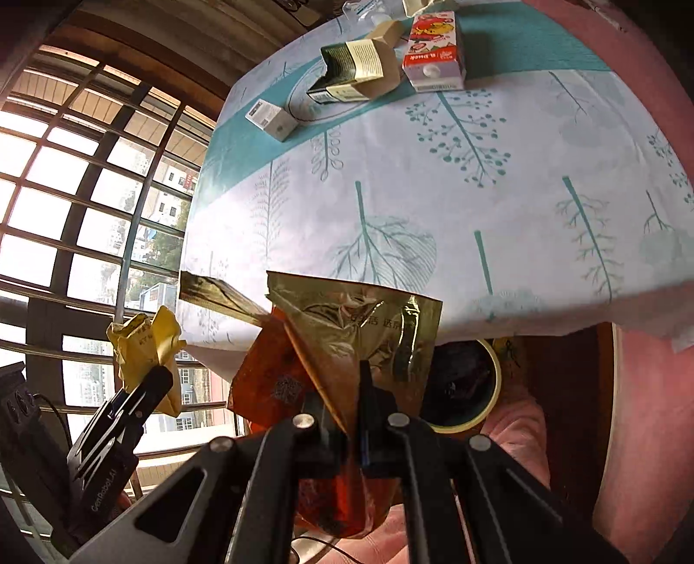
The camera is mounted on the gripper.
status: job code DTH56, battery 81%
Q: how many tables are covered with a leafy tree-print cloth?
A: there's one table with that cloth.
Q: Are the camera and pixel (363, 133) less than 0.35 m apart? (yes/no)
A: Yes
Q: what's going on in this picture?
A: a black gripper is holding a shiny gold and orange packet in front of a table with a tree-patterned cloth, next to a barred window.
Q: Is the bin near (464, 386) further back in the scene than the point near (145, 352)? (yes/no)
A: Yes
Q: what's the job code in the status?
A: the job code is DTH56.
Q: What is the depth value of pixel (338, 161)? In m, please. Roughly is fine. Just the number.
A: 0.23
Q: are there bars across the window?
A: yes, there are
